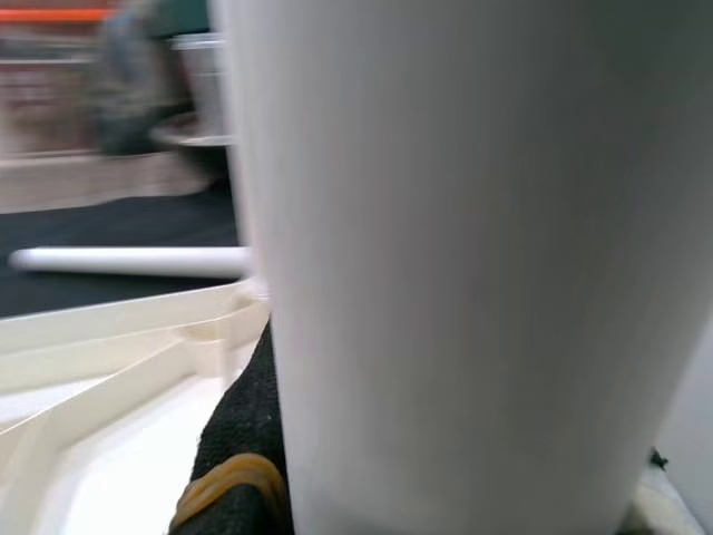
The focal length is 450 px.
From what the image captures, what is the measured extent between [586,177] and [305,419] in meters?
0.046

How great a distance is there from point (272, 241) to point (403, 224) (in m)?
0.019

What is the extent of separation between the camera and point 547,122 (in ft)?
0.137

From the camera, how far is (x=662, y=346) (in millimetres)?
70

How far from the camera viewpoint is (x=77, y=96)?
2.926ft

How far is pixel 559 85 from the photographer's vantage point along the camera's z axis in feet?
0.133

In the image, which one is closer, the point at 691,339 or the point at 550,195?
the point at 550,195

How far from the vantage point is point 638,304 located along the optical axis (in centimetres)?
5.3

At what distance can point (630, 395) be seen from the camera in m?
0.076

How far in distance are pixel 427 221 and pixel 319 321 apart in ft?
0.062

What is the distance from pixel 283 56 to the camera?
4.5 cm

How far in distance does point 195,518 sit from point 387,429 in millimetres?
32

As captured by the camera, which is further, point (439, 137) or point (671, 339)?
point (671, 339)

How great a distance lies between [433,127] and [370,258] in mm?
15

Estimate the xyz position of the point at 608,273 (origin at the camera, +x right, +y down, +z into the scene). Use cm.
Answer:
(2.7, 0.1, 4.9)

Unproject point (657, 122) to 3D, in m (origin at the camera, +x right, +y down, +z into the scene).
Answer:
(0.028, -0.013, 0.042)

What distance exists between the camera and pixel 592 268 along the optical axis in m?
0.048

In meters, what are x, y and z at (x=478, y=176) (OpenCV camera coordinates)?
(0.012, -0.008, 0.044)

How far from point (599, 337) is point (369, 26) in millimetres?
42

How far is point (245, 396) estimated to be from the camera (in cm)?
7.3
